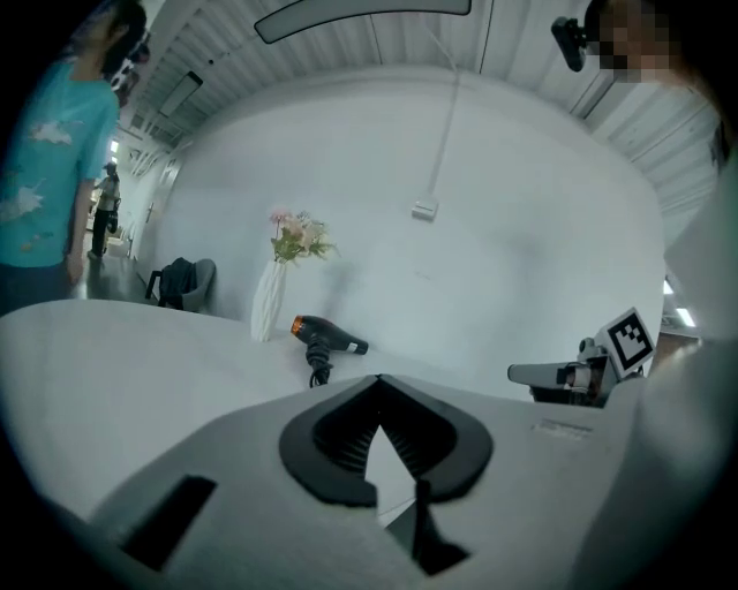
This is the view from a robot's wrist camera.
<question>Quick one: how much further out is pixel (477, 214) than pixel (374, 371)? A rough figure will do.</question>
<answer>Roughly 131 mm</answer>
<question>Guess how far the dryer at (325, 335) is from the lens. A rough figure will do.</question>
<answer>Roughly 462 mm</answer>
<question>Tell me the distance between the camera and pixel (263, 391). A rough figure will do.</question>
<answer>Roughly 256 mm</answer>
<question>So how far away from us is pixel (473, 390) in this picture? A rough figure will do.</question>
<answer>Roughly 594 mm</answer>
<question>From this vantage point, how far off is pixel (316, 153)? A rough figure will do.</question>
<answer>Roughly 759 mm</answer>
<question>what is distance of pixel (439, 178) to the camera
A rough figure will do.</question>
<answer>Roughly 633 mm</answer>
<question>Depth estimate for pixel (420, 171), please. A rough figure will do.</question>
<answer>Roughly 650 mm</answer>
